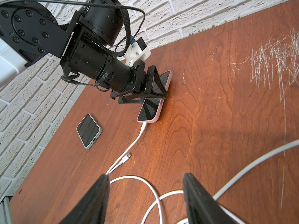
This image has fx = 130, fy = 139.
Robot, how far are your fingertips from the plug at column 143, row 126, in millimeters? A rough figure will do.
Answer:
219mm
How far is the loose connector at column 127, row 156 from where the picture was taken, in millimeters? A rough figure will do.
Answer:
301mm
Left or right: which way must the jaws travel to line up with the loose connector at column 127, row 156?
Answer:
Left
